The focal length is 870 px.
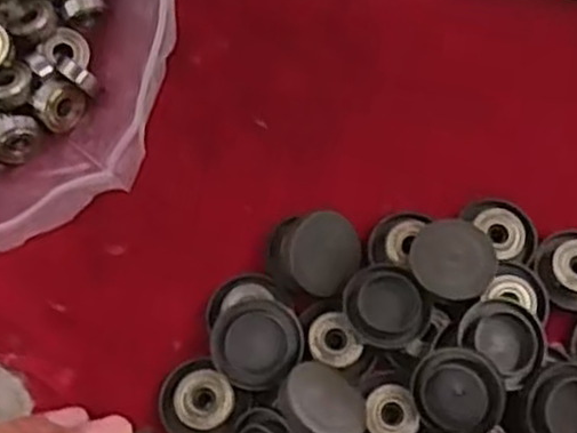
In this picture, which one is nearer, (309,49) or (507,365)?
(507,365)

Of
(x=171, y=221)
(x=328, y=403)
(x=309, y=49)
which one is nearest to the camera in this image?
(x=328, y=403)

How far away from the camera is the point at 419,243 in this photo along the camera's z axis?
0.33m

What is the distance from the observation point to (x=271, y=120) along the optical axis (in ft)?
1.21

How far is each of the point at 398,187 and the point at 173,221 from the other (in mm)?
94

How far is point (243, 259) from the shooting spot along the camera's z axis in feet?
1.15

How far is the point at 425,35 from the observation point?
396 mm

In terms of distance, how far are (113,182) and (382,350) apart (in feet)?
0.41

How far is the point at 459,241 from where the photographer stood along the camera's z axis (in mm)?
328

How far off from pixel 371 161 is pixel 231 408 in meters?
0.12

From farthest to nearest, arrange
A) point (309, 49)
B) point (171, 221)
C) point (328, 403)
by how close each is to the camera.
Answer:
point (309, 49) → point (171, 221) → point (328, 403)

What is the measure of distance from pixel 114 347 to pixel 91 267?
1.32 inches

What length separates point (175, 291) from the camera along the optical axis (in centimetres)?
34.2

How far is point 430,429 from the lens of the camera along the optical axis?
0.31m

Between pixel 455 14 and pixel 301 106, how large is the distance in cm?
8.9

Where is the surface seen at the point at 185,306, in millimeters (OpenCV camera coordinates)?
(-40, 35, 341)

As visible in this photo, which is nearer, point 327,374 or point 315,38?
point 327,374

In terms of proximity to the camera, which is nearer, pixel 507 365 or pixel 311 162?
pixel 507 365

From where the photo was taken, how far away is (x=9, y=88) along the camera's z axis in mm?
355

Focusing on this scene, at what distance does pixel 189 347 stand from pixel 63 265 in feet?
0.19

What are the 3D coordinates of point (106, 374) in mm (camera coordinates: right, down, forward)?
(-68, 59, 328)

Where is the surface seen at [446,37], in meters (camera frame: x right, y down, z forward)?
(0.072, -0.082, 0.395)

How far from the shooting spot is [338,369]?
32.2 cm
